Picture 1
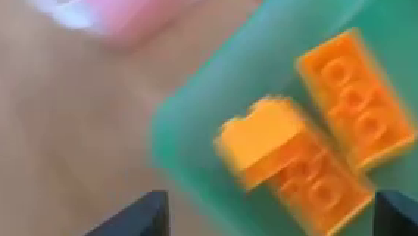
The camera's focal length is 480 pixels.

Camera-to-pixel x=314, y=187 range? 0.222m
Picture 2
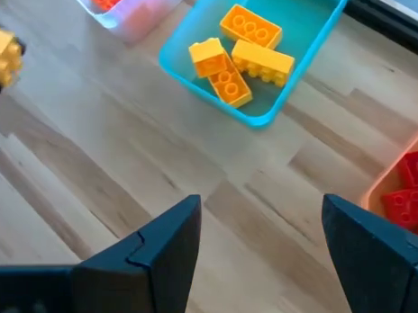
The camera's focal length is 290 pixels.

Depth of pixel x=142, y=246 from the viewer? 0.068m
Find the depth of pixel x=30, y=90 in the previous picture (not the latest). 0.316m
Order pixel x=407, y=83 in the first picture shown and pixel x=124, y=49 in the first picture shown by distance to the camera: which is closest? pixel x=407, y=83 in the first picture shown
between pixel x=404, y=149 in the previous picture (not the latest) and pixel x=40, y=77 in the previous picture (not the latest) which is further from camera pixel x=40, y=77 in the previous picture (not the latest)
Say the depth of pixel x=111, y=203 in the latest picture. 0.341m
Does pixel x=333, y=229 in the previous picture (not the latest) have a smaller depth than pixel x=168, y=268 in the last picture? no
